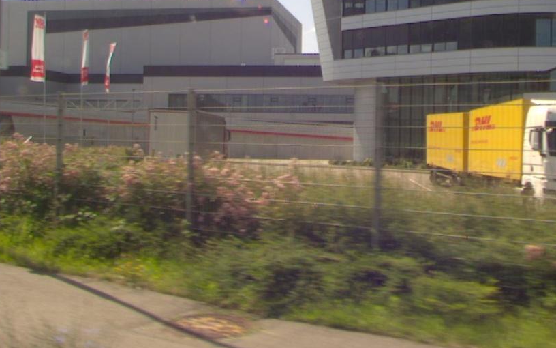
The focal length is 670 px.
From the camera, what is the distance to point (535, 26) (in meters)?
53.6

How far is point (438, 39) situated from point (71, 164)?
172 feet

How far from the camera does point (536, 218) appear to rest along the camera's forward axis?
6.90 m

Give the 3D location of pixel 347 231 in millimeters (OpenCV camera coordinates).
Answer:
(732, 573, 7034)

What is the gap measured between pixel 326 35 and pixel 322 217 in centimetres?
6209

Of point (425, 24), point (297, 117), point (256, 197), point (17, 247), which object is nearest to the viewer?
point (297, 117)

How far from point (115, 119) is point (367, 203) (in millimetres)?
3616

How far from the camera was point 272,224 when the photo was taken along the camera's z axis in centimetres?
754

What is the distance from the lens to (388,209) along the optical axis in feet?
23.5

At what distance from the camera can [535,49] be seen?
53580mm

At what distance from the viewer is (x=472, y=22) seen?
56.1 metres

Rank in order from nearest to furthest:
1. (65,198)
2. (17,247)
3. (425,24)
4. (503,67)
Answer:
1. (17,247)
2. (65,198)
3. (503,67)
4. (425,24)

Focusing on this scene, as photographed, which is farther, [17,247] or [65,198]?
[65,198]

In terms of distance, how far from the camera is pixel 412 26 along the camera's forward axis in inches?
2363

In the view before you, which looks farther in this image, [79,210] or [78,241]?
[79,210]

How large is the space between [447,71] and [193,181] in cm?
5266

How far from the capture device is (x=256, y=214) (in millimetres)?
7895

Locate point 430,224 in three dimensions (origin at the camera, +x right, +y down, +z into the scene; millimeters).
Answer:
(1507, 469, 6570)

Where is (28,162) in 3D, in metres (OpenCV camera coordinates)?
(-3.74, -0.18, 10.24)

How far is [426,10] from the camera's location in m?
58.7

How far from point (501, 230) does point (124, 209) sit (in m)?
4.71

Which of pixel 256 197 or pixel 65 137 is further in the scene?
pixel 65 137

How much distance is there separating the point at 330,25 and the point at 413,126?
62.1m
